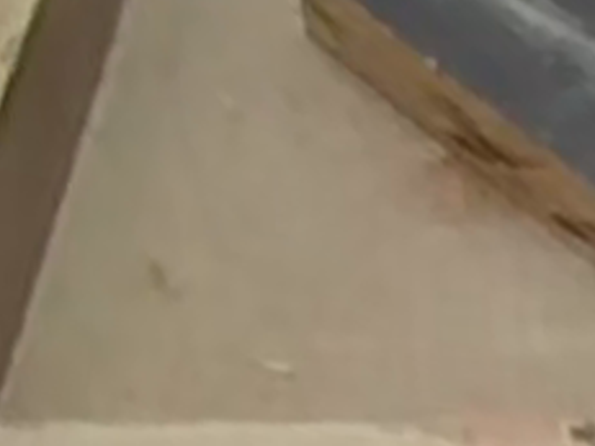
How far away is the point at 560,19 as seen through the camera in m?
0.440

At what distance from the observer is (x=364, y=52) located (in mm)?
459

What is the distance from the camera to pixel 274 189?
45.1cm

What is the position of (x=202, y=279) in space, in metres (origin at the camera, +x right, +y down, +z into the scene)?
(-0.020, 0.012, 0.430)

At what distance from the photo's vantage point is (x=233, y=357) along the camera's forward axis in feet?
1.345

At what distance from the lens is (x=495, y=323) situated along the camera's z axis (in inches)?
15.96

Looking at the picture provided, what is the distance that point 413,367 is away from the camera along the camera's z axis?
0.401 meters

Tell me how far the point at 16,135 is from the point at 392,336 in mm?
91

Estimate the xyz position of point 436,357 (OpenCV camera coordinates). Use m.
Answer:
(0.028, 0.027, 0.401)

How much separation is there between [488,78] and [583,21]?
0.088ft

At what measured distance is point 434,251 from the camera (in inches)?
16.69

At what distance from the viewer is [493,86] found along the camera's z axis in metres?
0.431

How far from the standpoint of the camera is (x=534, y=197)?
0.419 meters

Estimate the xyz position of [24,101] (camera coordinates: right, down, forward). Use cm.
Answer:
(-5.8, -2.6, 43.1)
